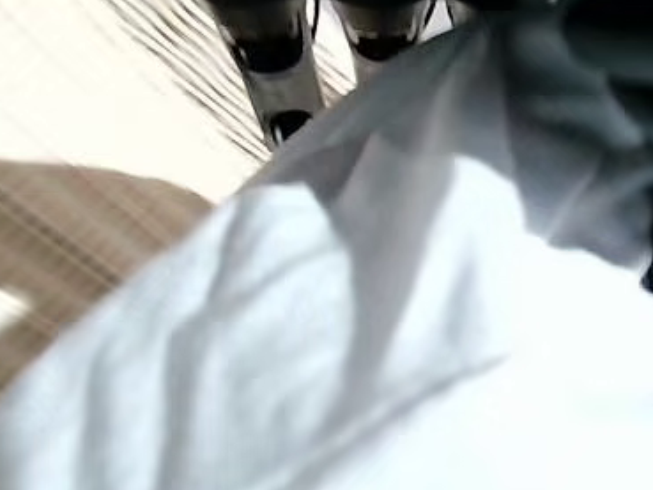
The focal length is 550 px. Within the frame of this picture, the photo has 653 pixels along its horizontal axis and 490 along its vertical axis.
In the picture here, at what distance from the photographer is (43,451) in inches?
2.88

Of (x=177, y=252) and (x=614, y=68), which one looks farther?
(x=177, y=252)

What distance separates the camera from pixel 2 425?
0.259 ft

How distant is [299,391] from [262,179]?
0.126 feet

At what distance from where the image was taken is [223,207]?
95 millimetres

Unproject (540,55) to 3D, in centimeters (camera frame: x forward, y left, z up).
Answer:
(8.0, -3.0, 2.7)

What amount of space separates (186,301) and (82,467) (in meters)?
0.025

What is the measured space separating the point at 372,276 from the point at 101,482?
0.045m

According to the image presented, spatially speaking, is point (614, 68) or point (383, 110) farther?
point (383, 110)

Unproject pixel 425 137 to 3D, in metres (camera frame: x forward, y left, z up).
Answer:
(0.089, -0.016, 0.017)

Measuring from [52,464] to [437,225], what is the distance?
2.35 inches

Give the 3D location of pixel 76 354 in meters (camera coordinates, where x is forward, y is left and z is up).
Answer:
(0.083, 0.034, -0.016)

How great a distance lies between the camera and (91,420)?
0.075 metres

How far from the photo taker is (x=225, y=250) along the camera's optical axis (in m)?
0.090

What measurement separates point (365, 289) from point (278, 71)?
0.056 metres

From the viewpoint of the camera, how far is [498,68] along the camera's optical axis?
8.7cm

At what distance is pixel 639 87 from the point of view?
0.209ft

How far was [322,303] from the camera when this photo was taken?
84 millimetres

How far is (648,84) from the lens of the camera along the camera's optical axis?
0.061 m

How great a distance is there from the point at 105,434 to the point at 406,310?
43 mm
